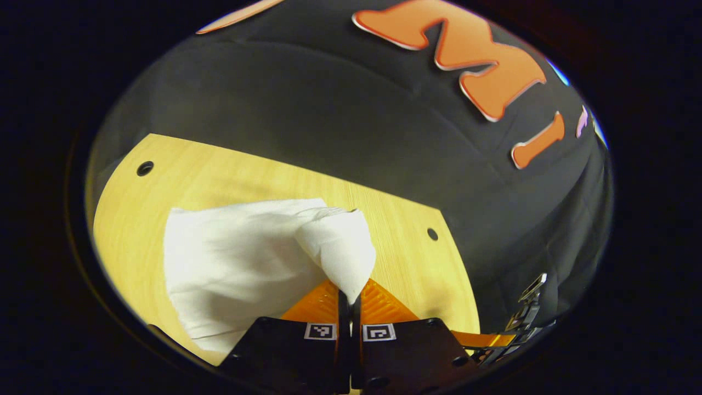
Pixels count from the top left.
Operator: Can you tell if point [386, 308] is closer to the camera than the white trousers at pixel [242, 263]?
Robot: Yes.
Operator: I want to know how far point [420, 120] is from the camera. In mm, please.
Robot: 265
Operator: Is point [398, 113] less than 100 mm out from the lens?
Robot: No.
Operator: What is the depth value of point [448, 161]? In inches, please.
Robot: 14.1
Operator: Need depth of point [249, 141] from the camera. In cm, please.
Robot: 29.7
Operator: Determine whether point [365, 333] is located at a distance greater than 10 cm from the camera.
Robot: No.
